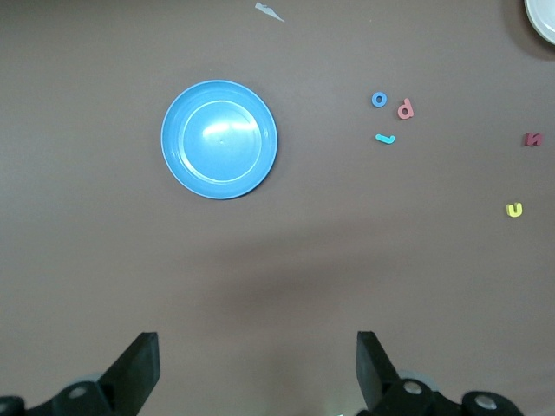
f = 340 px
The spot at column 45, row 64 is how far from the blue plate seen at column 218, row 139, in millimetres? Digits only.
323

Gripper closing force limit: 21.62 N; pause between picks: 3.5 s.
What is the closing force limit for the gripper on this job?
The gripper's closing force limit is 21.62 N.

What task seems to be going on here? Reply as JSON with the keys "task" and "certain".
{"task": "possibly picking up small letter-shaped pieces and placing them on a plate", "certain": false}

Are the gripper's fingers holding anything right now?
No, they're empty.

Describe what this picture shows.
A shiny blue plate and a few small colourful letter-shaped pieces lie on a plain grey-brown surface, with two dark gripper fingers at the bottom edge and part of a white round object in the top right corner.

